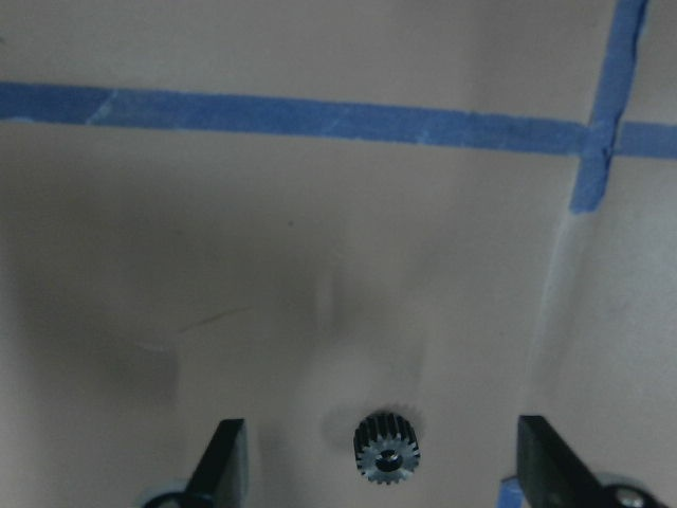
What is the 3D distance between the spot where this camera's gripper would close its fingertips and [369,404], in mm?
11

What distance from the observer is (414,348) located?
0.162 m

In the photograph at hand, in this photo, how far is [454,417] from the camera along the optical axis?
172 mm

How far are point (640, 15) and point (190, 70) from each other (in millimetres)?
121

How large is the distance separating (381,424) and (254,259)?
71mm

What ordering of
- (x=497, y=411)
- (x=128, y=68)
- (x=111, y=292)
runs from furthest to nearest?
(x=497, y=411), (x=111, y=292), (x=128, y=68)

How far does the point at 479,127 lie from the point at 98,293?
0.122 metres

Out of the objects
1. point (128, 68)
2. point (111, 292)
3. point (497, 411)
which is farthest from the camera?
point (497, 411)

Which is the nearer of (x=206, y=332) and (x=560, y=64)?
(x=560, y=64)

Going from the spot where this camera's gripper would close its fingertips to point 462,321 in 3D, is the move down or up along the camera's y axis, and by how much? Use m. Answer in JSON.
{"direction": "up", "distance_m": 0.036}

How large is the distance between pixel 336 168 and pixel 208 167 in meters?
0.036

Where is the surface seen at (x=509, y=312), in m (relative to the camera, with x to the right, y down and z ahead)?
(0.055, 0.018, 0.159)

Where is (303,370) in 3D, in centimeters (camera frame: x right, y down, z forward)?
(-1.3, 3.8, 16.2)

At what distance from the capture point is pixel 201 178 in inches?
5.46

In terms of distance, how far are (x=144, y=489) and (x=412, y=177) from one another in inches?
5.65

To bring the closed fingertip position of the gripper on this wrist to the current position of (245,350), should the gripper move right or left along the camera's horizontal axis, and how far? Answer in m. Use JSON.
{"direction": "left", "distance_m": 0.043}

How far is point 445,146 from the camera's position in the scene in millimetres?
140

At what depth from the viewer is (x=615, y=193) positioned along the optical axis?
0.148m

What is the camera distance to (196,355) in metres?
0.158

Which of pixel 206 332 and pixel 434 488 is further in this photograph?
pixel 434 488

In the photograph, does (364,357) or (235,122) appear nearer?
(235,122)

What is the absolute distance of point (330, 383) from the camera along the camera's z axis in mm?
164

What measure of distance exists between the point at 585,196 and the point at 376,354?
81 millimetres

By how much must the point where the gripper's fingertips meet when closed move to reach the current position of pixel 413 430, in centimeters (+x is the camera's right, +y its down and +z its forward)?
(1.3, 0.3, 1.1)

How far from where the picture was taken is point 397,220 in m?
0.146

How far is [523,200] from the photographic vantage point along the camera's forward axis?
146 millimetres

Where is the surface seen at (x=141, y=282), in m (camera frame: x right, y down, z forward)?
(-0.060, 0.008, 0.148)
